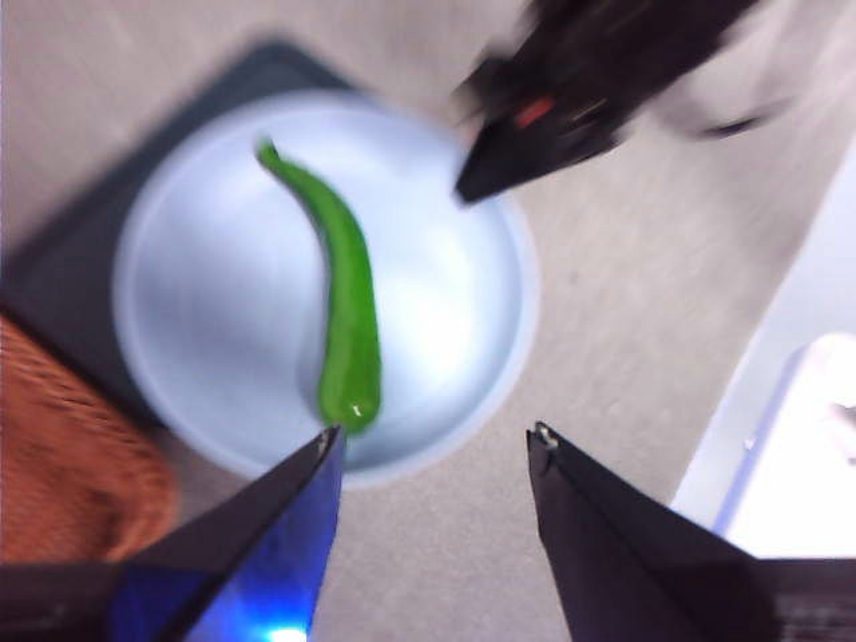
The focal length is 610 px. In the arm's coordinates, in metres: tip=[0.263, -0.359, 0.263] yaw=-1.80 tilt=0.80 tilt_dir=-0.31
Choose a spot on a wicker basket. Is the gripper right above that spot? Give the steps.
Wicker basket: at (67, 455)
Spot straight below the gripper: (406, 546)
Error right in the image ≈ -0.187 m
Error up in the image ≈ 0.044 m
Image right, in the arm's axes = (cos(yaw), sin(yaw)) = (cos(-1.80), sin(-1.80)) = (-0.227, -0.974)
Image up, in the arm's axes = (-sin(yaw), cos(yaw)) = (0.974, -0.227)
Move = error right × image right + error up × image up = -0.187 × (-0.227, -0.974) + 0.044 × (0.974, -0.227) = (0.085, 0.172) m
Goal = tip + move = (0.263, -0.359) + (0.085, 0.172) = (0.348, -0.187) m
Length of the move = √(0.085² + 0.172²) = 0.192 m
Lined up (within 0.02 m)? 0.192 ≥ 0.02, so no
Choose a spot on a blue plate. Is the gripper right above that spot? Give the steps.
Blue plate: at (201, 268)
Spot straight below the gripper: (406, 546)
Error right in the image ≈ -0.127 m
Error up in the image ≈ 0.152 m
Image right, in the arm's axes = (cos(yaw), sin(yaw)) = (cos(-1.80), sin(-1.80)) = (-0.227, -0.974)
Image up, in the arm's axes = (-sin(yaw), cos(yaw)) = (0.974, -0.227)
Move = error right × image right + error up × image up = -0.127 × (-0.227, -0.974) + 0.152 × (0.974, -0.227) = (0.177, 0.089) m
Goal = tip + move = (0.263, -0.359) + (0.177, 0.089) = (0.440, -0.270) m
Length of the move = √(0.177² + 0.089²) = 0.198 m
Lined up (within 0.02 m)? 0.198 ≥ 0.02, so no
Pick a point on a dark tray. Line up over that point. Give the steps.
Dark tray: at (67, 254)
Spot straight below the gripper: (406, 546)
Error right in the image ≈ -0.219 m
Error up in the image ≈ 0.171 m
Image right, in the arm's axes = (cos(yaw), sin(yaw)) = (cos(-1.80), sin(-1.80)) = (-0.227, -0.974)
Image up, in the arm's axes = (-sin(yaw), cos(yaw)) = (0.974, -0.227)
Move = error right × image right + error up × image up = -0.219 × (-0.227, -0.974) + 0.171 × (0.974, -0.227) = (0.216, 0.174) m
Goal = tip + move = (0.263, -0.359) + (0.216, 0.174) = (0.479, -0.185) m
Length of the move = √(0.216² + 0.174²) = 0.277 m
Lined up before moving (within 0.02 m)? 0.277 ≥ 0.02, so no
